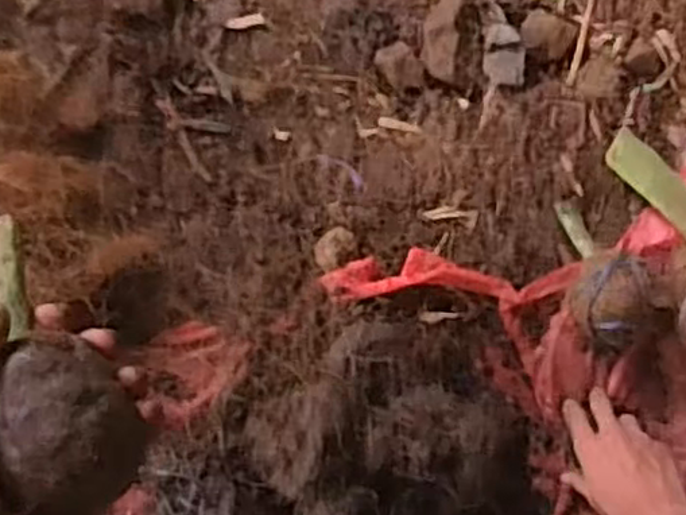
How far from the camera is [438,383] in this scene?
31.32 inches

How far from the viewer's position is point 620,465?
0.70 m

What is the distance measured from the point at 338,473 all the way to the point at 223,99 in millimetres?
393

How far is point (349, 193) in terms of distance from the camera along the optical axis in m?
0.89

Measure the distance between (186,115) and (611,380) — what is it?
0.48 m

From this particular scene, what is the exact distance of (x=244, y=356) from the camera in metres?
0.85

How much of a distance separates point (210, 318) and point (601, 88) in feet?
1.39

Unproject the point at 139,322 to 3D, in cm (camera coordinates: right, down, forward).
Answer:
(-18.4, 6.1, 84.4)

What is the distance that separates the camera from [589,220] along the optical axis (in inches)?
33.63

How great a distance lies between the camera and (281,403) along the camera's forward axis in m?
0.81

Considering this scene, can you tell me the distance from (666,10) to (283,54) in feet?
1.20

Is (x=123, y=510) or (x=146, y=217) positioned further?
(x=146, y=217)

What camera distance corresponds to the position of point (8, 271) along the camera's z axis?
41.6 cm

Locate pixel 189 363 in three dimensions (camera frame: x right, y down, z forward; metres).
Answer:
(-0.140, 0.098, 0.845)

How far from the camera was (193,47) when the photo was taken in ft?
3.05

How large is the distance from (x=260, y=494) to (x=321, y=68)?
41.4cm

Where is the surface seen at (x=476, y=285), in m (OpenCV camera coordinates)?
(0.124, 0.027, 0.844)

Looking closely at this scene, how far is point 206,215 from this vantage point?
0.89 m

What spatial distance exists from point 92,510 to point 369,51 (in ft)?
2.09
